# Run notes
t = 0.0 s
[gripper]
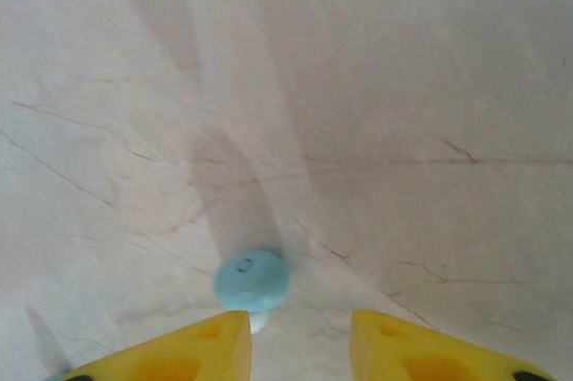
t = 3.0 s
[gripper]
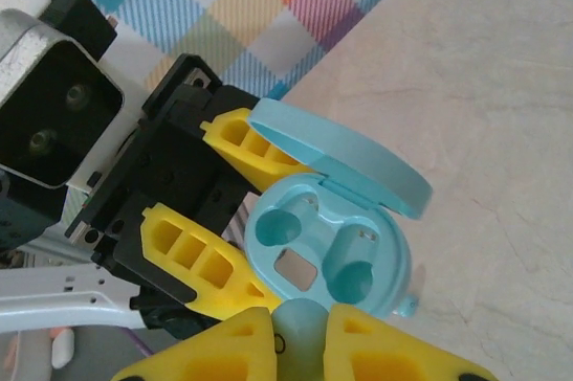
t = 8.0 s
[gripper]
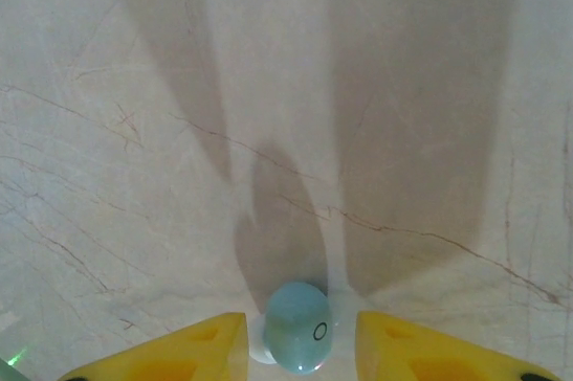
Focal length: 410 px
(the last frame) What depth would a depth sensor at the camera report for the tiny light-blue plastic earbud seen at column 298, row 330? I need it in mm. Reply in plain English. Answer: It's about 90 millimeters away.
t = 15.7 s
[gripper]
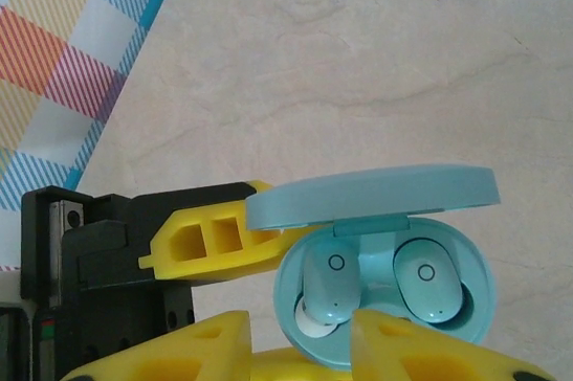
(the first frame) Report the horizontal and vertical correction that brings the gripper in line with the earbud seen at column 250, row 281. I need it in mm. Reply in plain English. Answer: Jog 12 millimeters to the left and 1 millimeter up.
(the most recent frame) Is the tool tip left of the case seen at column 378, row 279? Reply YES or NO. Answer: YES.
